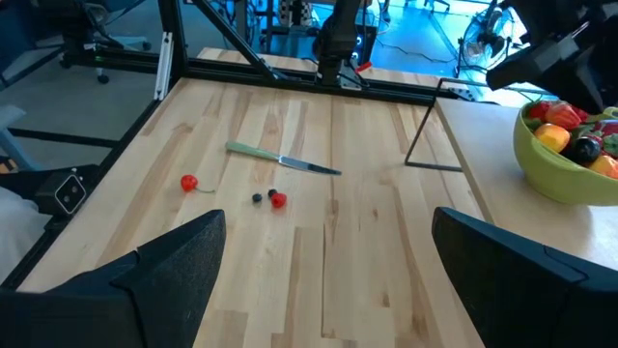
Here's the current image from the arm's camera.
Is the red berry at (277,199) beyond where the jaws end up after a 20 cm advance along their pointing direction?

Yes

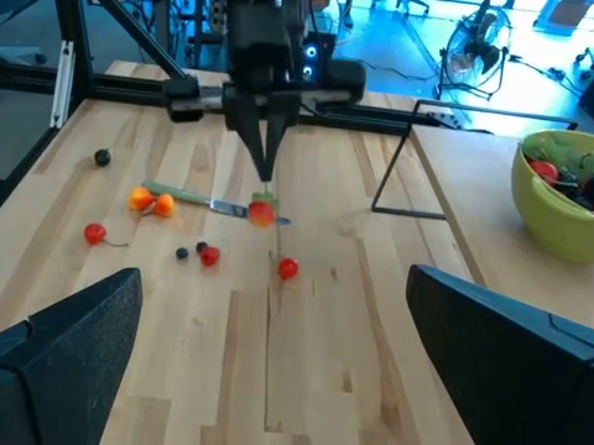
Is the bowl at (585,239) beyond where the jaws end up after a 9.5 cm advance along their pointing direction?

Yes

